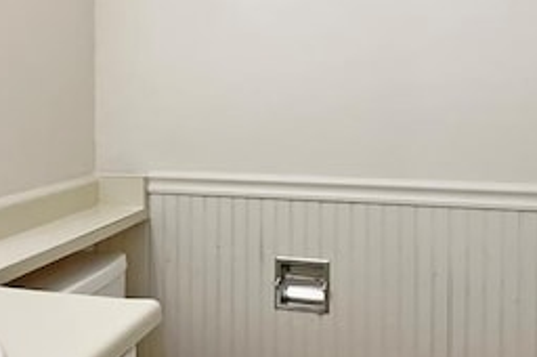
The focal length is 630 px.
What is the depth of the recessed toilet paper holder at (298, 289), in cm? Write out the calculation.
Opposite edges: (302, 258), (302, 312)
Real span ≈ 15.7 cm
Span in the image = 312 - 258 = 54 px
Depth = focal length · real span / span in the image = 630 · 15.7 / 54 = 183.2 cm
